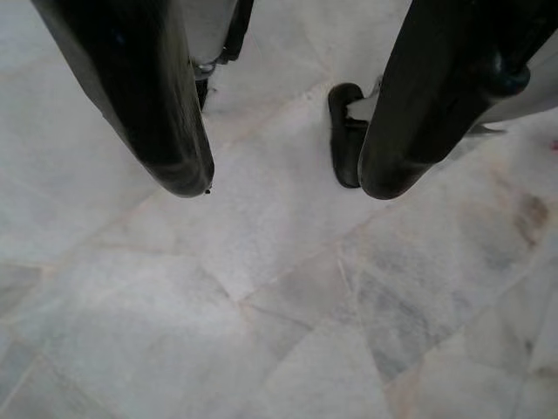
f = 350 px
What is the true 3D distance from the spot at pixel [320, 402] to the spot at pixel [88, 360] (millimetres)?

424 millimetres

Hey, which is nearer the camera, the spot at pixel [401, 216] or the spot at pixel [406, 158]?

the spot at pixel [406, 158]

What's the length of the vector from the spot at pixel [115, 216] to the spot at pixel [182, 354] (millimetres)?

266 millimetres

How far away does the spot at pixel [115, 216] sit from the point where this was shot (millimetres)?

572 millimetres

Say the depth of the spot at pixel [88, 360]. (Unit: millimetres)

571 millimetres

Checking: how far is the spot at pixel [233, 385] from my camera right now (millimetres)?

625 millimetres

camera to the spot at pixel [320, 402] distance pls
(Unit: millimetres)

662 millimetres

How far does the spot at pixel [233, 385] sit from the spot at pixel [406, 158] (millimetres)?

652 millimetres

